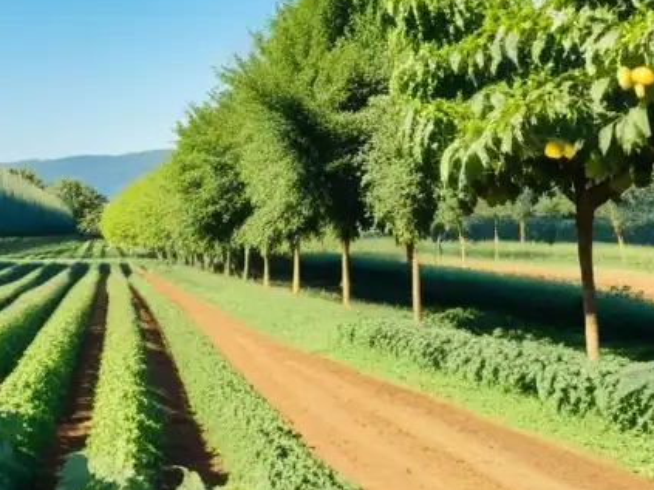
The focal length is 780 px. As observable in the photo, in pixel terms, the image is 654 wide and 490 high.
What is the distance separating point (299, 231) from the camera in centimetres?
2195

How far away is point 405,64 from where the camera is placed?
28.5 ft

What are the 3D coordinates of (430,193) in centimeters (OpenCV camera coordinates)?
(217, -115, 1665)

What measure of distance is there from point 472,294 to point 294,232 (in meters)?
6.16

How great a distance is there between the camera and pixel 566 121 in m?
6.43

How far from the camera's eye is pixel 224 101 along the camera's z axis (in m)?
30.8

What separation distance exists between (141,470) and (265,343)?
38.1ft

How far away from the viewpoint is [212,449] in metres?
9.81

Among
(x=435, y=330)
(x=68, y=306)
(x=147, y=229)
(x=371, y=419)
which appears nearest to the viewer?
(x=371, y=419)

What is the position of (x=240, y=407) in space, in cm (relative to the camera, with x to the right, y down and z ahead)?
(-100, 177, 928)

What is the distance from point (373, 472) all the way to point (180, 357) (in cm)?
829

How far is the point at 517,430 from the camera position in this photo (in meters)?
9.98

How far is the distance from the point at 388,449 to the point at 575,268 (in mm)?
48114

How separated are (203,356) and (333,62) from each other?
32.4 feet

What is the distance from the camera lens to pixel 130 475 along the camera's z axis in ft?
15.8

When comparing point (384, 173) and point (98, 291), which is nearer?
point (384, 173)

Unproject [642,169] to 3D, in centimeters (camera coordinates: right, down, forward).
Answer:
(352, -89, 887)

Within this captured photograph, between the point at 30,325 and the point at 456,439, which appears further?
the point at 30,325

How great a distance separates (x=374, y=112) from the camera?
58.3 feet

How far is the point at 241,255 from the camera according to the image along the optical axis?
47.4 meters

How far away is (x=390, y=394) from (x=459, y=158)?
20.2 feet

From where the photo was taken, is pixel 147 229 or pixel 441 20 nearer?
pixel 441 20

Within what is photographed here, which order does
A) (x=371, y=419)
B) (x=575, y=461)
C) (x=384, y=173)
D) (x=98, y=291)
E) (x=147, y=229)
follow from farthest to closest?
(x=147, y=229)
(x=98, y=291)
(x=384, y=173)
(x=371, y=419)
(x=575, y=461)
